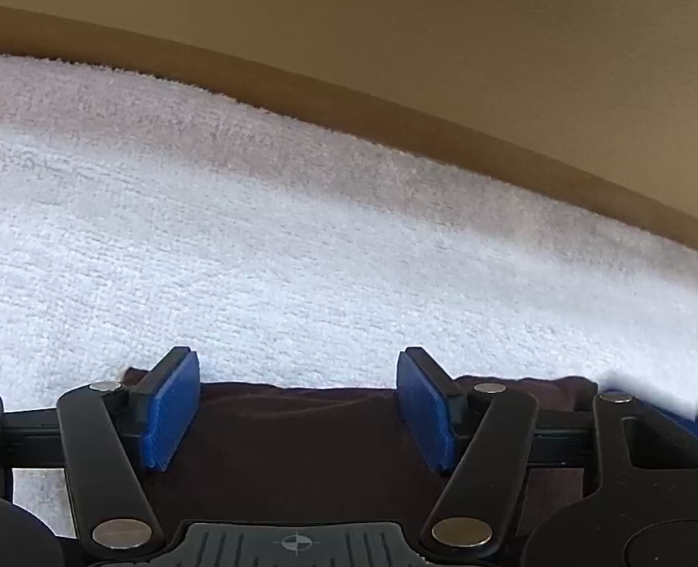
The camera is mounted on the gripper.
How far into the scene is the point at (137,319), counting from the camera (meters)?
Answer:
about 0.170 m
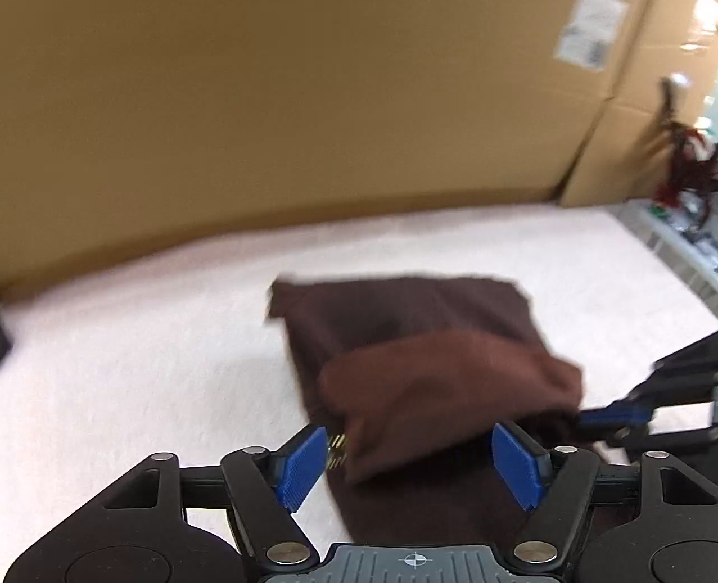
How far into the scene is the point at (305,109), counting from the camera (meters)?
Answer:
about 0.308 m
